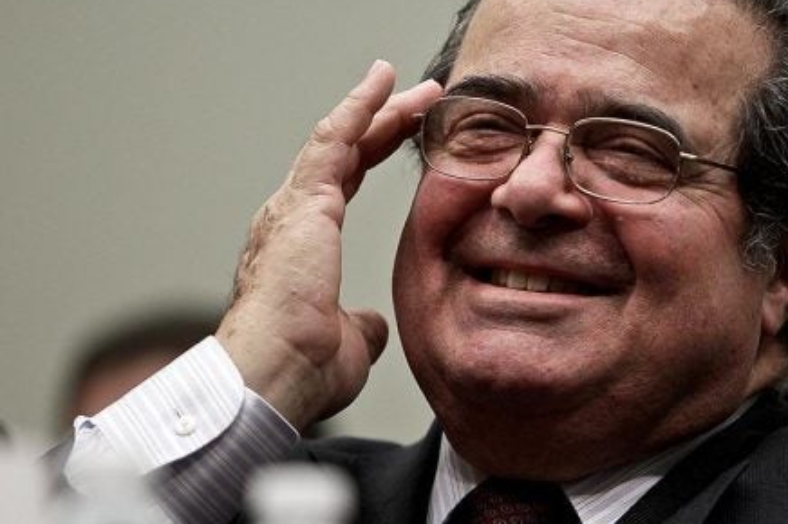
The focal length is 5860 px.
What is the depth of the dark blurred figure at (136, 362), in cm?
304.0
